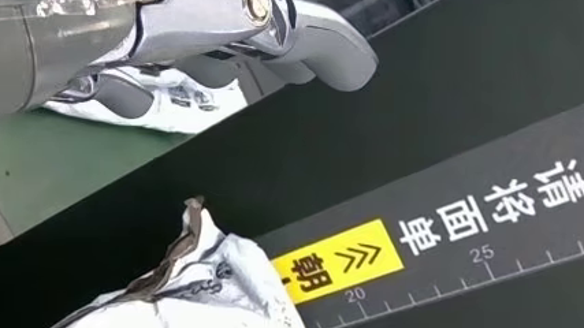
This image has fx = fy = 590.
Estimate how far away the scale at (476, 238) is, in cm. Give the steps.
True span ~ 4.1 cm
Edge pixels: (443, 161), (492, 280)
Apparent span = sqrt((492 - 443)**2 + (280 - 161)**2) = 129 px
Depth = focal length * true span / apparent span = 590 * 4.1 / 129 = 18.8 cm
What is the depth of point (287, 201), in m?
0.202
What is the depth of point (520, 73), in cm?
16.2
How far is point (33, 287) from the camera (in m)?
0.264
